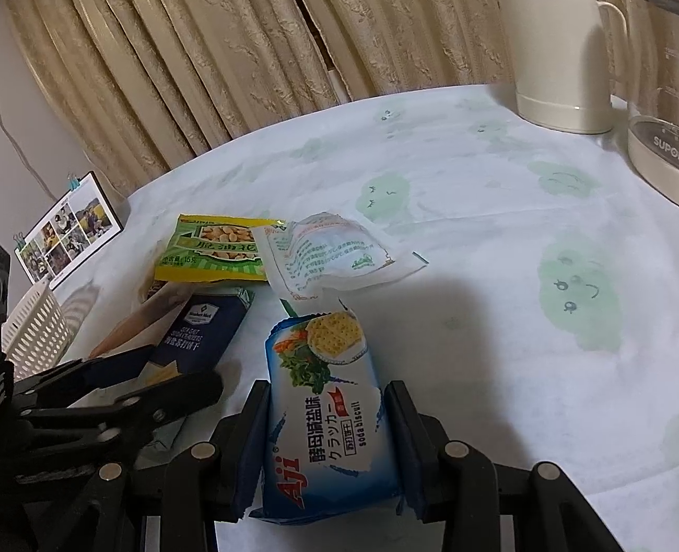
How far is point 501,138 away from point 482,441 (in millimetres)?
286

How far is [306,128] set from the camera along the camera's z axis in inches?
17.11

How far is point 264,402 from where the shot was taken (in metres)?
0.10

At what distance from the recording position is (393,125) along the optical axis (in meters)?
0.37

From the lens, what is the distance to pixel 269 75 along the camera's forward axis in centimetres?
74.5

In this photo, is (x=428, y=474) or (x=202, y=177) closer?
(x=428, y=474)

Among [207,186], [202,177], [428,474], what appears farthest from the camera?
[202,177]

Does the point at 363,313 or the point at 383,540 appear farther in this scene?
the point at 363,313

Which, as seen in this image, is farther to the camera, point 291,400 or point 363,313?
point 363,313

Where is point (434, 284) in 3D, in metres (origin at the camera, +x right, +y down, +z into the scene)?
(0.051, 0.004, 0.168)

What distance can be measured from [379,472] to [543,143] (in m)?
0.31

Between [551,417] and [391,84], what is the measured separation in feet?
2.63

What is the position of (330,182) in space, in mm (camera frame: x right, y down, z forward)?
(-8, -91, 303)

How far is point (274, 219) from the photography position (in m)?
0.29

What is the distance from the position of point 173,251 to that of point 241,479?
6.53 inches

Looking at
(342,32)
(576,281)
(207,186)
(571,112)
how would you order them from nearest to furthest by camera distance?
(576,281)
(571,112)
(207,186)
(342,32)

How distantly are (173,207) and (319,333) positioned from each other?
0.44 meters

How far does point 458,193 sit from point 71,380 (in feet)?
0.95

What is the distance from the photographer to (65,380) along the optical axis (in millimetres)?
128

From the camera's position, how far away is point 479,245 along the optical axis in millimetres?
178

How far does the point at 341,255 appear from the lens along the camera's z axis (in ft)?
0.62

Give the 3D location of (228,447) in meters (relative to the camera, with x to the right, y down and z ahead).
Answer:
(-0.030, 0.046, 0.074)

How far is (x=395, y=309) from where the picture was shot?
0.538ft
